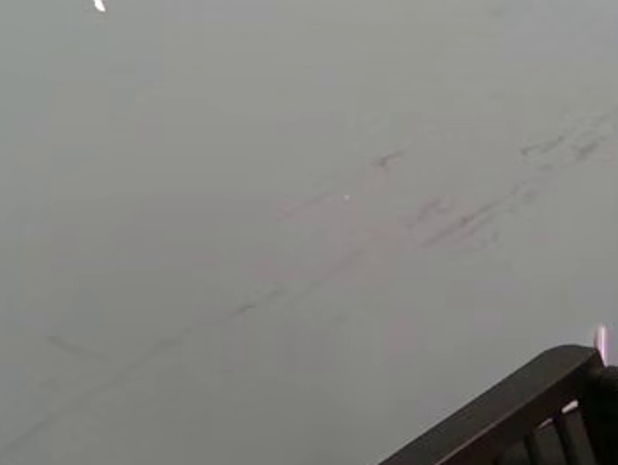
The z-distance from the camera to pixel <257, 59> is 40.8 cm.
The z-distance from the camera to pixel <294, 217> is 42.8 cm.
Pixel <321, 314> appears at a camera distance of 44.0 cm.
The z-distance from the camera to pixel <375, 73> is 44.2 cm.
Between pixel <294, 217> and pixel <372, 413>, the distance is 14.4 cm.
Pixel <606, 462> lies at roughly 42.4 cm from the camera.
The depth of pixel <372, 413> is 46.3 cm.
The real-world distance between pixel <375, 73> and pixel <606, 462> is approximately 27.9 cm.
